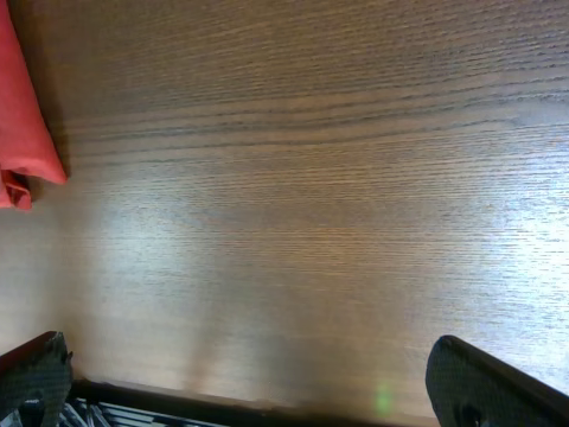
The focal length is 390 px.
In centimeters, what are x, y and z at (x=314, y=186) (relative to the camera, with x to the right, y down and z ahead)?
(1.9, -1.7, 24.9)

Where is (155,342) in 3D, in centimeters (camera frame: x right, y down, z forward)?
(-13.8, 13.8, 40.0)

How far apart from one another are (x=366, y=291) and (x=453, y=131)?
0.131 metres

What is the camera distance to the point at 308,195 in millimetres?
253

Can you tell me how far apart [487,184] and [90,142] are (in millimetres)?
260

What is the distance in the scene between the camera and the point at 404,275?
0.274 m

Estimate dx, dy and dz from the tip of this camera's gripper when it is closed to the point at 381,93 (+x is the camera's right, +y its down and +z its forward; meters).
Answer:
(0.060, -0.098, 0.114)

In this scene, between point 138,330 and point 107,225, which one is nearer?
point 107,225

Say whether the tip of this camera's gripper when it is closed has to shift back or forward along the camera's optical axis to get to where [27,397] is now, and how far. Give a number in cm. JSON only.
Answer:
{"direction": "back", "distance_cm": 2.1}

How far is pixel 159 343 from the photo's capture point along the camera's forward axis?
401 mm

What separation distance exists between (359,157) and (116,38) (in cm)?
16.1

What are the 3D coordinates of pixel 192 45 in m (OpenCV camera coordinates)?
(-0.052, -0.095, 0.213)

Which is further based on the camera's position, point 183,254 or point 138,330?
point 138,330

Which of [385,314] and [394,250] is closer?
[394,250]

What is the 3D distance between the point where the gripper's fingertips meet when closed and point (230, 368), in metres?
0.329

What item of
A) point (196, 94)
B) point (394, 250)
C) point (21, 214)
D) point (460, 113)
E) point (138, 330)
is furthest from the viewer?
point (138, 330)

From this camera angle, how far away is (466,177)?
225 millimetres

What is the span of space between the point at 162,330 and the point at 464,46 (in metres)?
0.349

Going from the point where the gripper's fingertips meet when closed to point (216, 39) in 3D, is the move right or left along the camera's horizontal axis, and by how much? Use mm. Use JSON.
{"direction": "left", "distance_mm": 29}

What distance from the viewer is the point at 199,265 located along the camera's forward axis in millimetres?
315

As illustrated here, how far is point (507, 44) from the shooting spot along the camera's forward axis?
18.5 cm

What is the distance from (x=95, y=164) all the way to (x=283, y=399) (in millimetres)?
300

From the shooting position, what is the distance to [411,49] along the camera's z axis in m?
0.193

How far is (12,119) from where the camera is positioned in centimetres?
24.9

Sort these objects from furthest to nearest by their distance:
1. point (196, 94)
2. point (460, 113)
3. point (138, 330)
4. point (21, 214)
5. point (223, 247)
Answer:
point (138, 330)
point (21, 214)
point (223, 247)
point (196, 94)
point (460, 113)

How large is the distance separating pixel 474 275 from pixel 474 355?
0.197 metres

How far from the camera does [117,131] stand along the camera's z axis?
0.257 meters
